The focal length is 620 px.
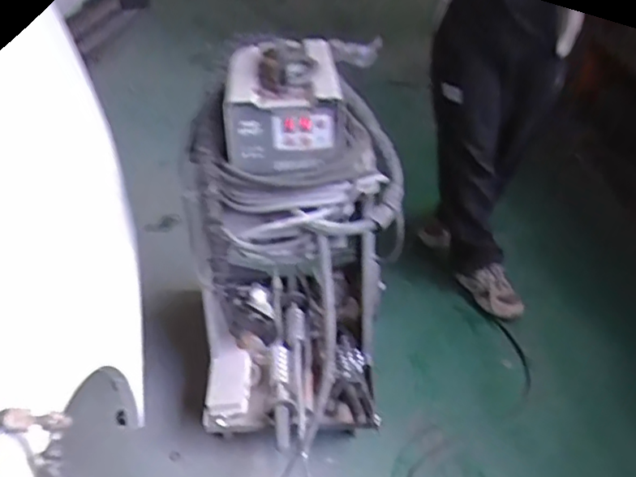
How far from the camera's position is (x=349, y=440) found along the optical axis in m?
1.576

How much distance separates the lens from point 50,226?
4.329 ft

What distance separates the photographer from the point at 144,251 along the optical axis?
2205mm

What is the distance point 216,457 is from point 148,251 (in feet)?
2.969

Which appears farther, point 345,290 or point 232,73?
point 345,290

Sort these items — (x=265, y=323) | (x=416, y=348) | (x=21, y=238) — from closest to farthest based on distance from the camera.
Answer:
(x=265, y=323) → (x=21, y=238) → (x=416, y=348)

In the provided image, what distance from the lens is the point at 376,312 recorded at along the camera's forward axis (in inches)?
66.81

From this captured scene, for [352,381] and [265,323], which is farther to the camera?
[352,381]

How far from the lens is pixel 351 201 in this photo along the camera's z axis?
4.091ft

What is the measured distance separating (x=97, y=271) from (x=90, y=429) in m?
0.363

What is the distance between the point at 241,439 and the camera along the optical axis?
150.9 centimetres

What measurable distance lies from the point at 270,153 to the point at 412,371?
794 mm

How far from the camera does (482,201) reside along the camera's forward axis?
6.028 ft

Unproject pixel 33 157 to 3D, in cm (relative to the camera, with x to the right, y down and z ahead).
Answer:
(-63.4, -18.0, 138.9)

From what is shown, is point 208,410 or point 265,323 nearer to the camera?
point 265,323

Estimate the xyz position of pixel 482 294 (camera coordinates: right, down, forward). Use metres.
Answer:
(0.494, 0.169, 1.872)

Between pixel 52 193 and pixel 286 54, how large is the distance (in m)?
0.596

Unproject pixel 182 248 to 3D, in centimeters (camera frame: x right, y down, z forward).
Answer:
(-46.0, 3.4, 210.7)

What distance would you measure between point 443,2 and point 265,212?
85.0 centimetres

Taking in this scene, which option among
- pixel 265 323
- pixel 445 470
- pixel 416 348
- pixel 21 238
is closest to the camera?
pixel 265 323

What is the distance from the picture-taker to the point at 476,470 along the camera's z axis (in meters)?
1.552

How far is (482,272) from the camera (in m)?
1.901

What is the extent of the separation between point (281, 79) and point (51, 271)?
0.636m
